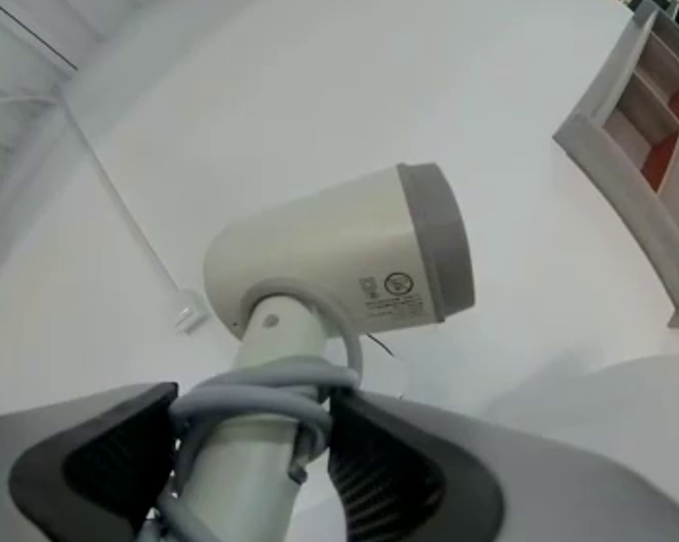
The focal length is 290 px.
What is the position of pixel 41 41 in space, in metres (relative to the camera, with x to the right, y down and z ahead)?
(-1.150, -0.946, 0.596)

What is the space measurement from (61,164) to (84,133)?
6.29 inches

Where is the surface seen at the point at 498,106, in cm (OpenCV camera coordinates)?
(45.0, -42.7, 72.3)

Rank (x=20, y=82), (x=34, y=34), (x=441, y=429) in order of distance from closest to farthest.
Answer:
(x=441, y=429), (x=34, y=34), (x=20, y=82)

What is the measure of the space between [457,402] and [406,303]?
644 millimetres

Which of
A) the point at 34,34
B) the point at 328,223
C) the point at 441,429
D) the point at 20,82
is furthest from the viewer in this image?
the point at 20,82

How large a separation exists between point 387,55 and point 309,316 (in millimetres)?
904

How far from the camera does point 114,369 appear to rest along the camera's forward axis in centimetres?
68.8

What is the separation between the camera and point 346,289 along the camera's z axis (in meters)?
0.12

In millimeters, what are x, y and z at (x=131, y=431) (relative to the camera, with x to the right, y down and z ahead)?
(-58, 50, 69)

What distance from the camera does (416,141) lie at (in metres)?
0.72

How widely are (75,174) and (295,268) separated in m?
1.17

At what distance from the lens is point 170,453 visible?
3.62 inches

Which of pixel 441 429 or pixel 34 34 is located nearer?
pixel 441 429

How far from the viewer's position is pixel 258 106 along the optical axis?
0.74m

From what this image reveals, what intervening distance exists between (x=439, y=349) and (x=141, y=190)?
3.019 ft

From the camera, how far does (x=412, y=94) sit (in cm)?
73.3

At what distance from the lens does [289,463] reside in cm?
9.5

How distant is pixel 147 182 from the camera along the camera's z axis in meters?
0.74

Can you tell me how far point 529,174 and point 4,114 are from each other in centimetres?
197.3

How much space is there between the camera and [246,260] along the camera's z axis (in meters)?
0.13

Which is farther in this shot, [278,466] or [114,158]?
[114,158]

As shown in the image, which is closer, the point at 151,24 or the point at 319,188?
the point at 319,188
